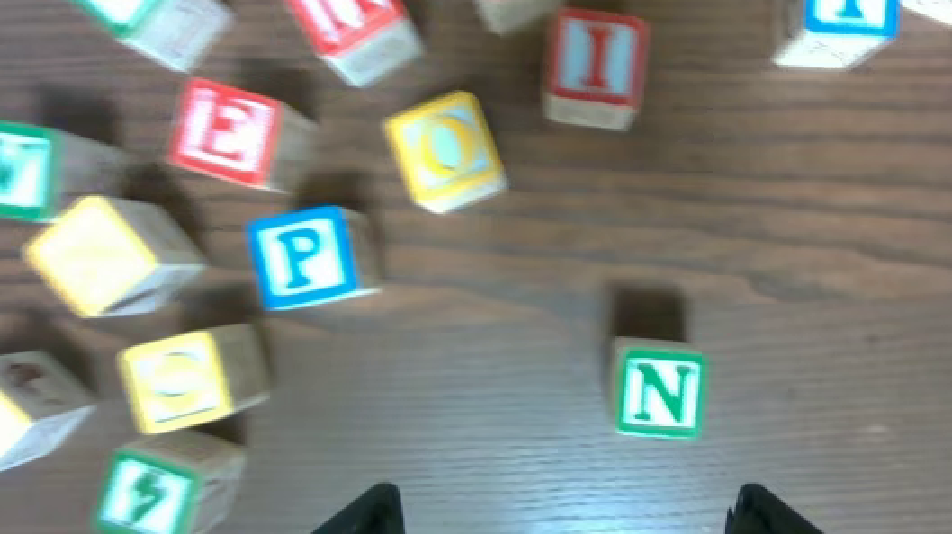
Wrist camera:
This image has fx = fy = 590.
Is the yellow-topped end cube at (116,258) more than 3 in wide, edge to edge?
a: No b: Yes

a

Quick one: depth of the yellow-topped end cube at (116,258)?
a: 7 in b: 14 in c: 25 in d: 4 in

a

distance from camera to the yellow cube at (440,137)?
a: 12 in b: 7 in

b

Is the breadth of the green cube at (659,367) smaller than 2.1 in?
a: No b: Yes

b

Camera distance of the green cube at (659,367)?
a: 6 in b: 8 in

b

